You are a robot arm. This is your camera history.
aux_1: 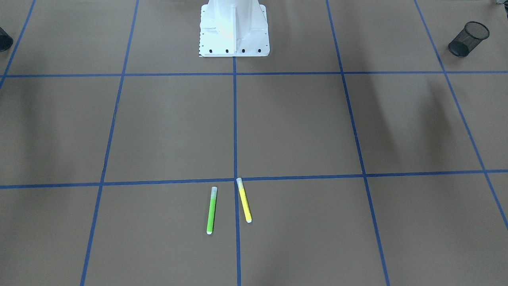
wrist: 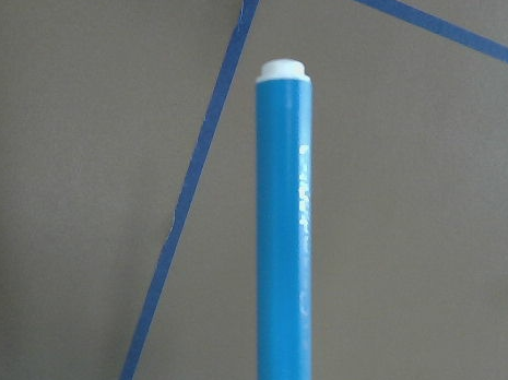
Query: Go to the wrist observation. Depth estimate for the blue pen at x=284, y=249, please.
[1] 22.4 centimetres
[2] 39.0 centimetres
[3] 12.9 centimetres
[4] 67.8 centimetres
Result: 3
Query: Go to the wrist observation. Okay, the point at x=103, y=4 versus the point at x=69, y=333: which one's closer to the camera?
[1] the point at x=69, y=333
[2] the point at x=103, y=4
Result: 2
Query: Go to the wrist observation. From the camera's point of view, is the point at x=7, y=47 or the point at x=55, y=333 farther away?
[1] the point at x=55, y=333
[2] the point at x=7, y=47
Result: 1
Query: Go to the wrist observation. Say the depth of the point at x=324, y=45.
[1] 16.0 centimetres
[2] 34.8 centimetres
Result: 2
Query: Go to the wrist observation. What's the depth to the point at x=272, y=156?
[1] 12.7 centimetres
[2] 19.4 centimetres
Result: 1
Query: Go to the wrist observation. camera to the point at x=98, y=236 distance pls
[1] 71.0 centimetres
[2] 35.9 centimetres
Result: 2
